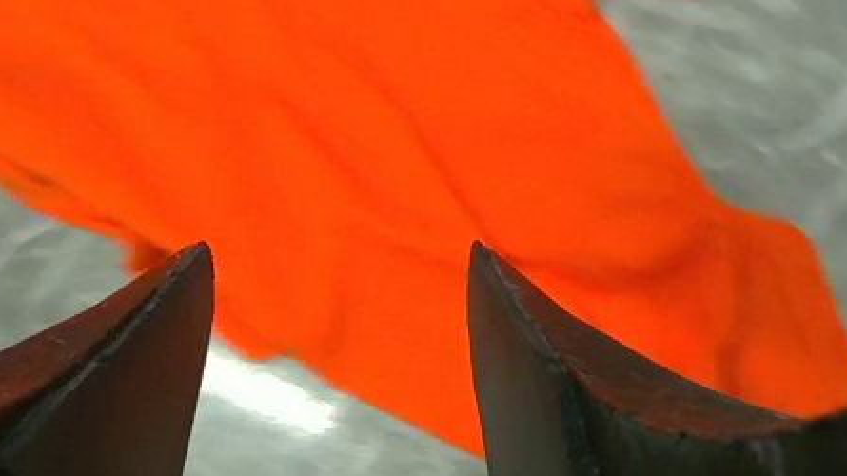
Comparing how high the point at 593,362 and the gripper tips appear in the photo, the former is lower.
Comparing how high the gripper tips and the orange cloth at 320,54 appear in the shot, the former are lower.
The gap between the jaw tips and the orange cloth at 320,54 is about 23.2 centimeters.
